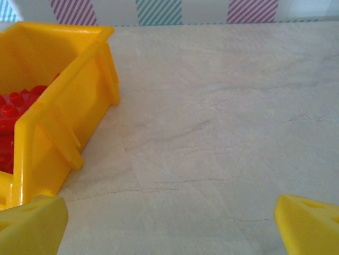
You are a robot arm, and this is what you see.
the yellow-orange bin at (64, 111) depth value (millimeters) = 164
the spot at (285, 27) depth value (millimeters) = 357
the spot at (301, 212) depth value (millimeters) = 75
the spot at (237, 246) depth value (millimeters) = 143
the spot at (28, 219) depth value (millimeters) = 70
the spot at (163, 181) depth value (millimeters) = 179
